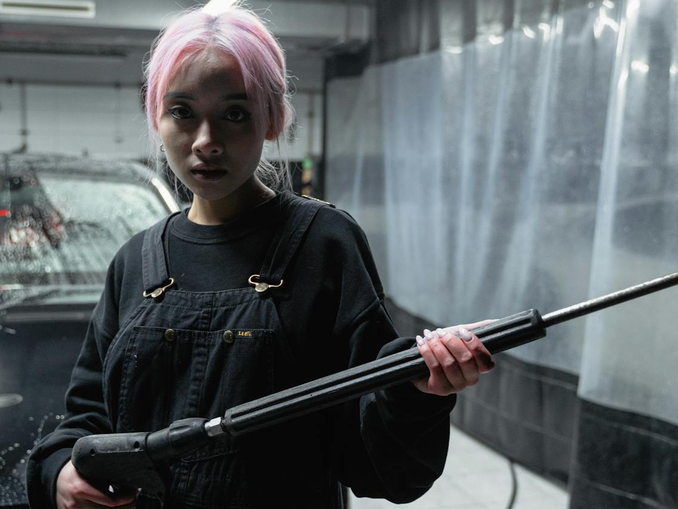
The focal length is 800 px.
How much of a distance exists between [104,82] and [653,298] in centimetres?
757

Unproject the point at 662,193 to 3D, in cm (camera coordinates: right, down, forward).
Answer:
(122, -23, 307)

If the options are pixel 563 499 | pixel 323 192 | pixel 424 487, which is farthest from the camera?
pixel 323 192

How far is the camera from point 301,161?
8.95 metres

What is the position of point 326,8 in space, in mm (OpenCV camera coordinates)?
(-99, -1996, 6568)

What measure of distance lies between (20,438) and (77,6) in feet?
17.2

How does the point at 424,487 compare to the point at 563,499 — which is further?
the point at 563,499

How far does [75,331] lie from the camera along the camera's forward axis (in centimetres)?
217

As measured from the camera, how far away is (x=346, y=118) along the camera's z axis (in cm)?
691

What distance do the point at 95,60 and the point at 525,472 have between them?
703cm

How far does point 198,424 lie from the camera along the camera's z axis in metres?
1.02

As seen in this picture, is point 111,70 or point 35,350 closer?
point 35,350

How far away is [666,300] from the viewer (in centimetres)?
301

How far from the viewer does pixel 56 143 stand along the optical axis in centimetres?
908

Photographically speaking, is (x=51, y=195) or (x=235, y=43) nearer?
(x=235, y=43)

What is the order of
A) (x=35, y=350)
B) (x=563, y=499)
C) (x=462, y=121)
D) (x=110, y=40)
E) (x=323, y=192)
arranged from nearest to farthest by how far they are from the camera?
(x=35, y=350)
(x=563, y=499)
(x=462, y=121)
(x=110, y=40)
(x=323, y=192)

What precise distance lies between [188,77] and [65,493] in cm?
61

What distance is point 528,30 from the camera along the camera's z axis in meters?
4.20

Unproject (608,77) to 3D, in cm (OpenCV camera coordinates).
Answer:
(118, -78, 358)

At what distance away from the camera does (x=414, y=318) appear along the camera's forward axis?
18.5 feet

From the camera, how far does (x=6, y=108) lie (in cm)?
891

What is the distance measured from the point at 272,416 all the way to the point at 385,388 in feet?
0.47

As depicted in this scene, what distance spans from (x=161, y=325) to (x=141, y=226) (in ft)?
5.28
